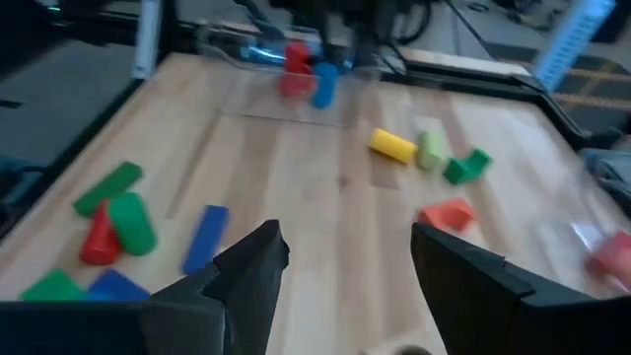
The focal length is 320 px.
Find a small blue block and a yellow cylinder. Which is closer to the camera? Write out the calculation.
Small blue block: at (112, 285), depth ≈ 26.9 cm
Yellow cylinder: at (388, 143), depth ≈ 44.8 cm
Compare the depths: 26.9 < 44.8
Closer to the camera: small blue block
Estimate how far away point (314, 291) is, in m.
0.307
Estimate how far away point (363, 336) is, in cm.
28.2
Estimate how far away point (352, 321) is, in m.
0.290
